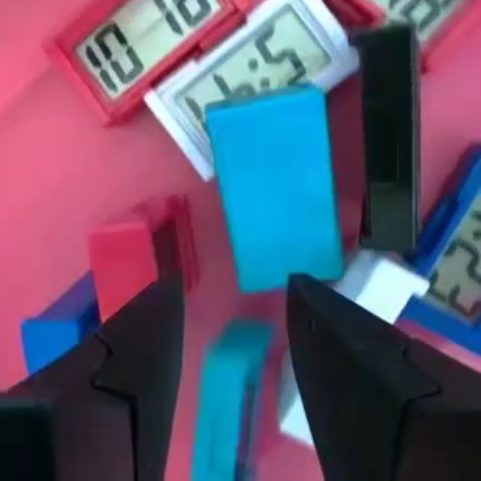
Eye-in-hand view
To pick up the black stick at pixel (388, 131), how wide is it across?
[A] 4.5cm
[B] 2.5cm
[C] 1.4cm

[C] 1.4cm

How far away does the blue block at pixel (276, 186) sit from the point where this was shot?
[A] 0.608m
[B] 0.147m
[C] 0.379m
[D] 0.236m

[B] 0.147m

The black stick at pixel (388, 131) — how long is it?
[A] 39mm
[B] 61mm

[B] 61mm

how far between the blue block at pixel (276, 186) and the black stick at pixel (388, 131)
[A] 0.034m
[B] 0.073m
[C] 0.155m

[A] 0.034m

